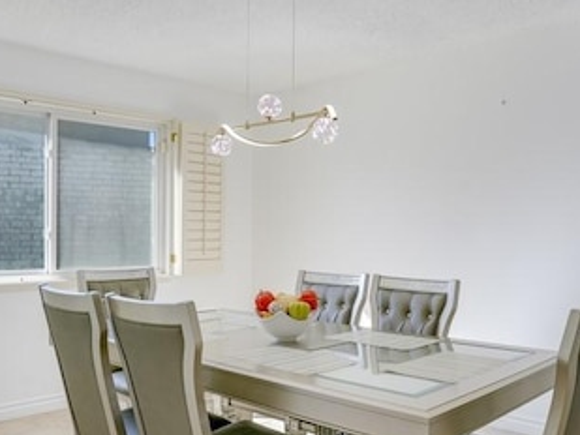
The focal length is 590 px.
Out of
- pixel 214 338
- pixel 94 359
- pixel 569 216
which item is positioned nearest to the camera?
pixel 94 359

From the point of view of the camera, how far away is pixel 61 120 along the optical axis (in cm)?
422

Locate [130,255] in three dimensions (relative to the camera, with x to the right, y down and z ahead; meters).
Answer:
(-1.21, 0.30, 4.58)

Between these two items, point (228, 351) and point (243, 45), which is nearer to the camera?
point (228, 351)

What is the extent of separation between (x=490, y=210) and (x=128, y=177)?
8.73ft

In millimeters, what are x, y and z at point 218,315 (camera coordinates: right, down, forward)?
(-379, 533, 3180)

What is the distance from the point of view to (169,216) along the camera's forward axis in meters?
4.69

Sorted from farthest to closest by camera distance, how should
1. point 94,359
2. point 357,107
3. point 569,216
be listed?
point 357,107 > point 569,216 > point 94,359

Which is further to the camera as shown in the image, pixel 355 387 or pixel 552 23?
pixel 552 23

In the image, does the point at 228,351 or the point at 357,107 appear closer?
the point at 228,351

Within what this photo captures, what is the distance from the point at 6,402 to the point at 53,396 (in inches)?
11.6

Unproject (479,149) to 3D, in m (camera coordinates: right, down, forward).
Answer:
(1.21, -0.43, 3.75)

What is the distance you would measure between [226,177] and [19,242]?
5.62ft

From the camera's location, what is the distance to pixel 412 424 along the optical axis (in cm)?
146

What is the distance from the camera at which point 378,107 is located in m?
4.34

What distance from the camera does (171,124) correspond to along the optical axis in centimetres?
468

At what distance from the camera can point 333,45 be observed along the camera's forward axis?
153 inches

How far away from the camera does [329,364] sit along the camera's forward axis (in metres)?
2.01

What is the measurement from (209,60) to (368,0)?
4.87 feet

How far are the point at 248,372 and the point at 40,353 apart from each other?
2.60 metres

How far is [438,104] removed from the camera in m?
3.98

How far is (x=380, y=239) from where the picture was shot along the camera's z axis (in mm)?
4275

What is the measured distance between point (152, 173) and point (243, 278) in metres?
1.19
